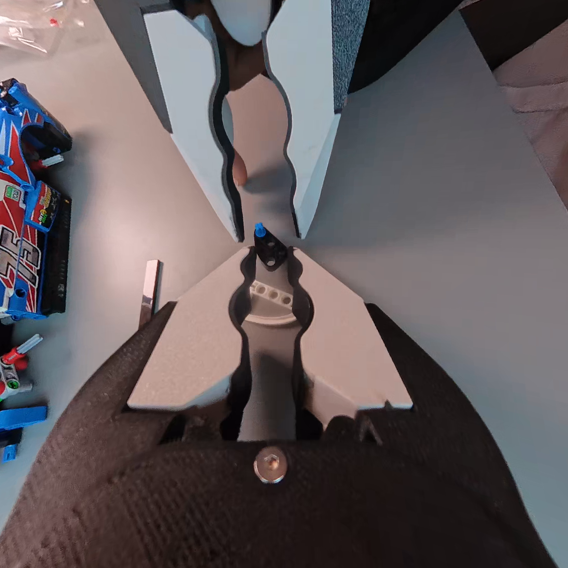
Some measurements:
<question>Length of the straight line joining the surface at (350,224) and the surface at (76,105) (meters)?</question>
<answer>0.287 m</answer>
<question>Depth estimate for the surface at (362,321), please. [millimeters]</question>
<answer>89 mm</answer>
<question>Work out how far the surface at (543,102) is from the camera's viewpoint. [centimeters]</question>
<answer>17.1 cm</answer>
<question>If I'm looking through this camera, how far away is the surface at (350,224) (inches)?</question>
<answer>6.5 in</answer>
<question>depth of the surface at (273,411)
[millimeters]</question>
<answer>140 mm</answer>
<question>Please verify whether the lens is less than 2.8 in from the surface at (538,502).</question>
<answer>no</answer>
